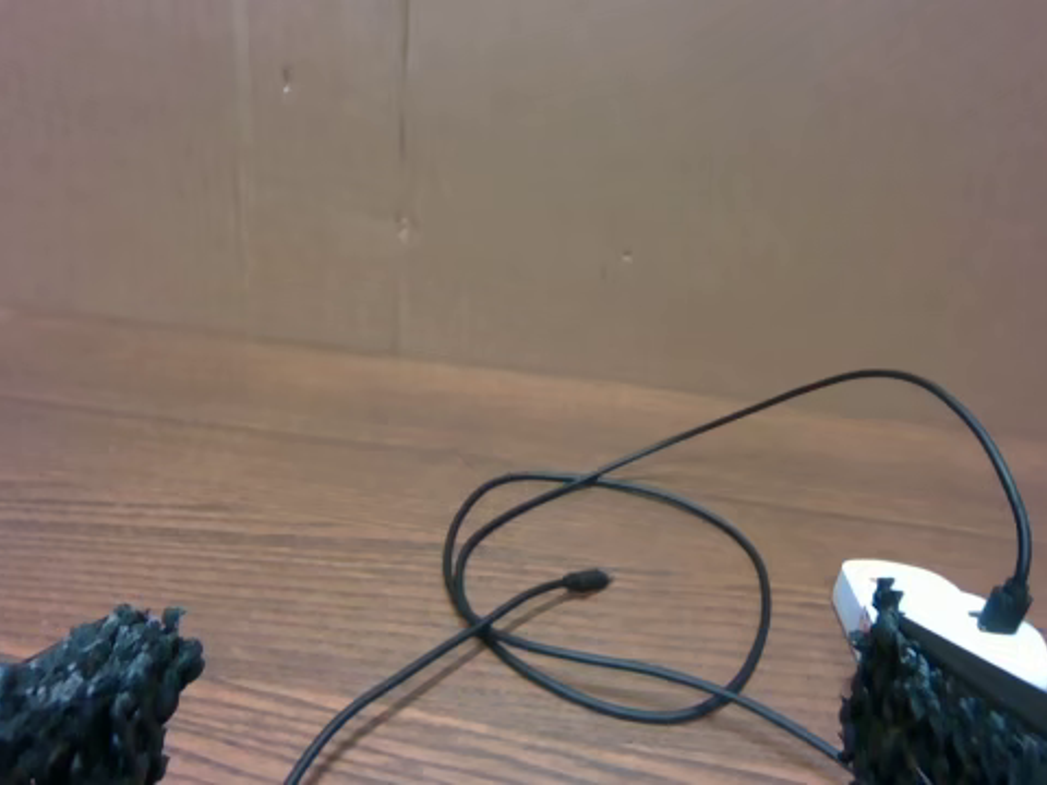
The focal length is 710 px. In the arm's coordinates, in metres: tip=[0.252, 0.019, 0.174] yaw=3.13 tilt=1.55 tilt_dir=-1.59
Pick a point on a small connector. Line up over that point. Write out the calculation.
Small connector: at (1011, 598)
Spot straight below the gripper: below the image
Error right in the image ≈ 0.207 m
Error up in the image ≈ 0.149 m
Image right, in the arm's axes = (cos(yaw), sin(yaw)) = (cos(3.13), sin(3.13)) = (-1.000, 0.012)
Image up, in the arm's axes = (-sin(yaw), cos(yaw)) = (-0.012, -1.000)
Move = error right · image right + error up · image up = 0.207 · (-1.000, 0.012) + 0.149 · (-0.012, -1.000) = (-0.209, -0.147) m
Target = tip + move = (0.252, 0.019) + (-0.209, -0.147) = (0.043, -0.128) m
Length of the move = √((-0.209)² + (-0.147)²) = 0.256 m
Lined up before the move (within 0.02 m)? 0.256 ≥ 0.02, so no
